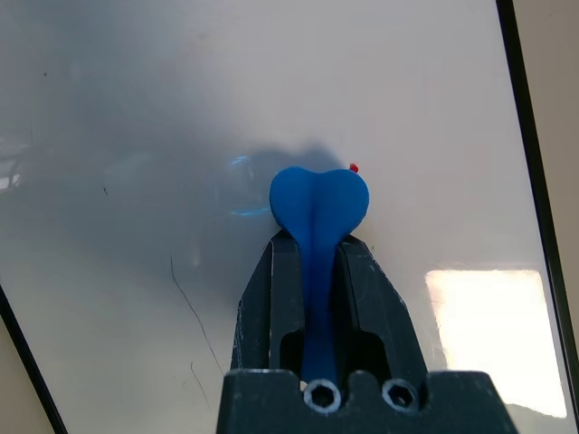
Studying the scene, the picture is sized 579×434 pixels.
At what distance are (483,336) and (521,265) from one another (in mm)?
35

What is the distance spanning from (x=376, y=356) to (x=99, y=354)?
0.398ft

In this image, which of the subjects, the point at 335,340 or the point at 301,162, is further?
the point at 301,162

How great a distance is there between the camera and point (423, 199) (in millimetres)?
142

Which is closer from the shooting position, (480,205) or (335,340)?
(335,340)

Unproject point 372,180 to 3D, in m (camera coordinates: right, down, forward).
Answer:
(0.035, -0.014, 0.141)

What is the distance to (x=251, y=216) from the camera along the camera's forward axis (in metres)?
0.143

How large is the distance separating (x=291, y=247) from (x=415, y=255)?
69mm

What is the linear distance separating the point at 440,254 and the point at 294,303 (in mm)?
90

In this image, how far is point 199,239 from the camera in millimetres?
143

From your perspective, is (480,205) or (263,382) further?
(480,205)

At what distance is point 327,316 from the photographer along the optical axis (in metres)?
0.104

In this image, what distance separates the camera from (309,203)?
109 mm

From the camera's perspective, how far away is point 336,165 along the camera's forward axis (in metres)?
0.140

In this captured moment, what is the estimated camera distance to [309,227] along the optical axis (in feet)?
0.355

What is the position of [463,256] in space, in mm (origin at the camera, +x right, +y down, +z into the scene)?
(74, 17, 147)

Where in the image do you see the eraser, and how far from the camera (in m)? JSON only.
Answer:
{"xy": [318, 200], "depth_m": 0.109}

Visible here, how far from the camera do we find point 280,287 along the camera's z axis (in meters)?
0.087
